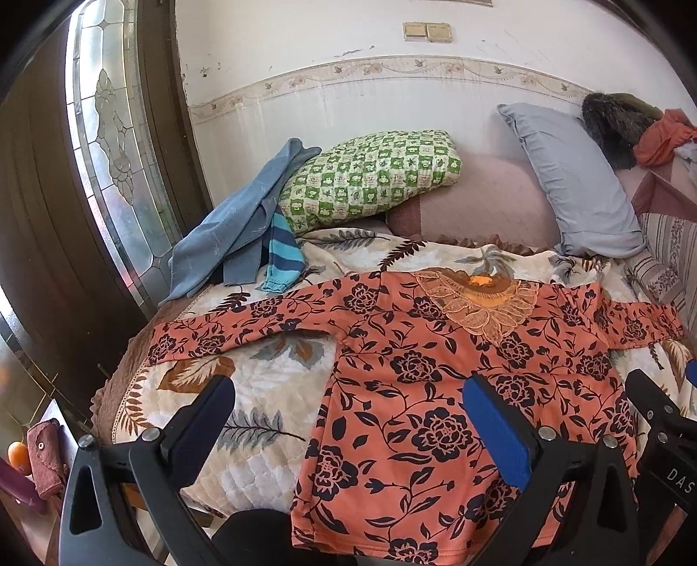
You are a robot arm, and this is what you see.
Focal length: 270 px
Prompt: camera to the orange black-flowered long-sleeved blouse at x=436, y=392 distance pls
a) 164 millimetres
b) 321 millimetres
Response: b)

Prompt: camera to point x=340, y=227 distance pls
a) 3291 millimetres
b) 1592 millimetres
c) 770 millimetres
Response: c)

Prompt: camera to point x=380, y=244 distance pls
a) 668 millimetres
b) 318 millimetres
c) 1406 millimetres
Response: a)

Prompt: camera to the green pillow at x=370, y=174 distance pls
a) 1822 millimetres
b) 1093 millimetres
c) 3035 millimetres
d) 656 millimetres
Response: d)

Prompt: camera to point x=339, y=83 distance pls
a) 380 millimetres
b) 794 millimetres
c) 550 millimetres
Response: b)

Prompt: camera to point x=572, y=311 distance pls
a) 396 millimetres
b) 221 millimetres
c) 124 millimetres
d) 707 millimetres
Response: a)

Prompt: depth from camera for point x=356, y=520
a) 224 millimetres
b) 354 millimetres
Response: a)

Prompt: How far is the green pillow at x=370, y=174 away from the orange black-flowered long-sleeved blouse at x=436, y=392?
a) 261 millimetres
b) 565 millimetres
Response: b)

